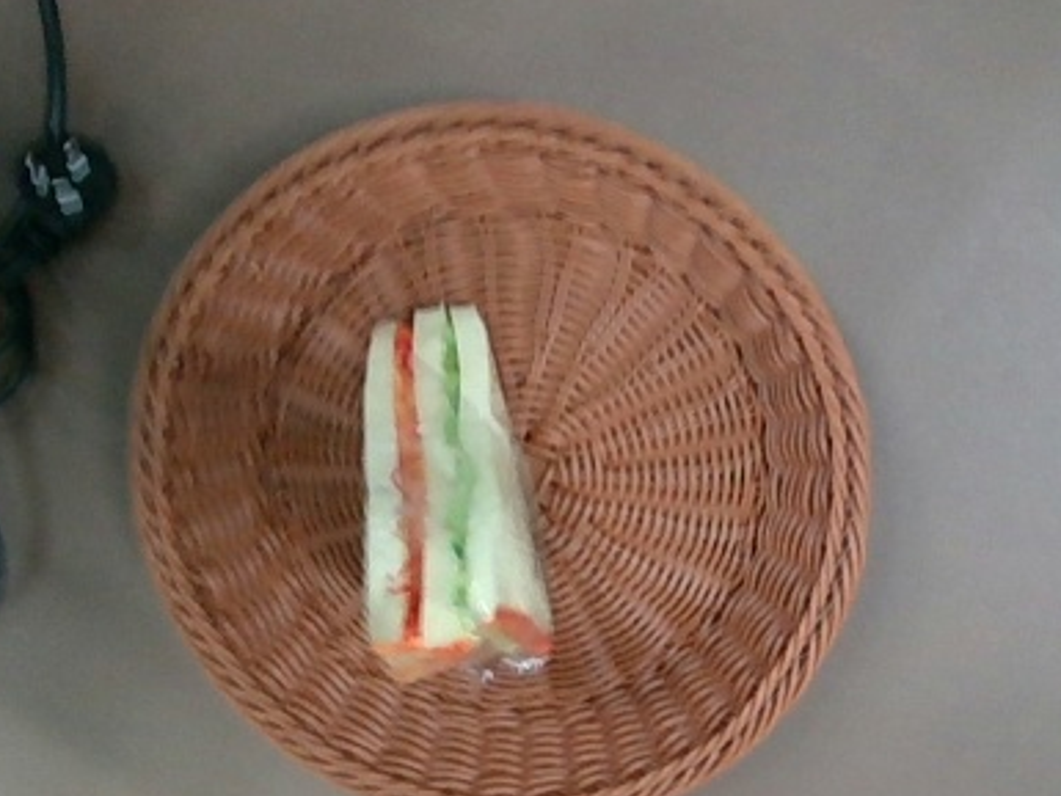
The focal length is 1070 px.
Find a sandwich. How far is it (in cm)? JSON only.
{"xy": [450, 494], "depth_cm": 40.2}
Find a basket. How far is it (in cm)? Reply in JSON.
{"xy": [679, 692], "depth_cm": 46.8}
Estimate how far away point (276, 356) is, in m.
0.44
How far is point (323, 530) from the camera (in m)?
0.47
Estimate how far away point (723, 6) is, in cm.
43.3
